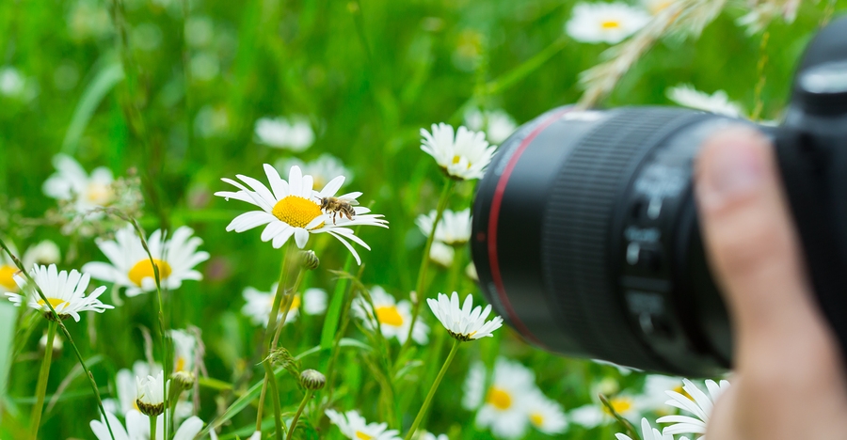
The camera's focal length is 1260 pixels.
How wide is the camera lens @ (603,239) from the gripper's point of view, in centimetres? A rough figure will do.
That'd be about 9 cm.
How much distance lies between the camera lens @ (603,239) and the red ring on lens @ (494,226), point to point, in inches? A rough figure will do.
Estimated: 2 in.
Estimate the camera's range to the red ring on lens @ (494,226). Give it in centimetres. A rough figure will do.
41 cm from the camera.
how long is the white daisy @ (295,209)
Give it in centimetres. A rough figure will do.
Around 5 cm long.
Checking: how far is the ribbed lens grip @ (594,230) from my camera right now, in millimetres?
The depth is 373 mm.
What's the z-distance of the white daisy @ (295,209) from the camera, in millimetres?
383 mm, roughly.
